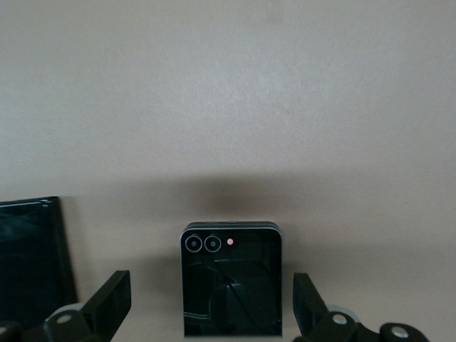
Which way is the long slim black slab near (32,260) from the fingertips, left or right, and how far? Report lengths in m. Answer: Left by 0.131 m
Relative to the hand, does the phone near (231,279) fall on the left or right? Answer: Right
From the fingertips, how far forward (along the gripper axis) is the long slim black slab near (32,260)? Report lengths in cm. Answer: About 3.1 cm
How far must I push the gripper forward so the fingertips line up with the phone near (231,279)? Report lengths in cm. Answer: About 1.5 cm
